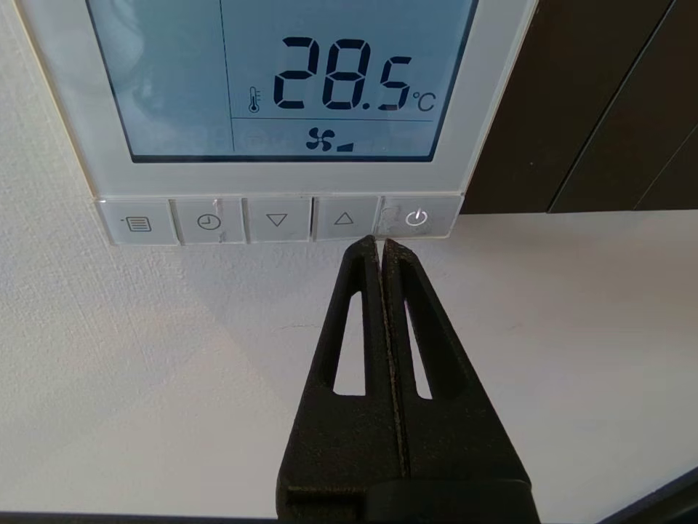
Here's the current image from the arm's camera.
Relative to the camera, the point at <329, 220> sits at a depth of 11.0 centimeters.
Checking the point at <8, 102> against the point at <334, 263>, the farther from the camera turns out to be the point at <334, 263>.
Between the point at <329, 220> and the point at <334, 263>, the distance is 4.0 centimeters.
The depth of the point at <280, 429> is 22.6 centimeters.
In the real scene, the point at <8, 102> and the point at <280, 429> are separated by 17.6 centimeters, point to point.
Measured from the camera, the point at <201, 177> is 9.7 centimeters away.
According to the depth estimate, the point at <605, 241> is 16.0 centimeters from the camera.
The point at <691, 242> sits 16.7 centimeters from the camera.
